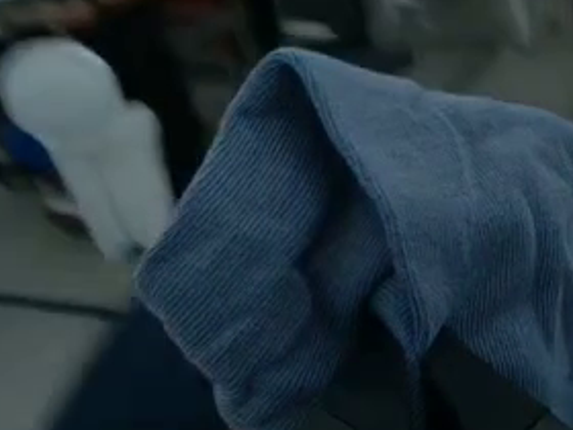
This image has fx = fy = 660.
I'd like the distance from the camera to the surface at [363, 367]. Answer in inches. 3.5 in
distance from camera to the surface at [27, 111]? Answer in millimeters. 2611 mm
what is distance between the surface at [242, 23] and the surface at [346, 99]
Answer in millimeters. 3750 mm
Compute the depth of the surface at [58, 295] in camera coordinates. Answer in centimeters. 284.4 cm
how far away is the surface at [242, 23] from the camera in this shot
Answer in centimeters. 371.2 cm
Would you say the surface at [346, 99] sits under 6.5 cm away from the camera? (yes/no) no
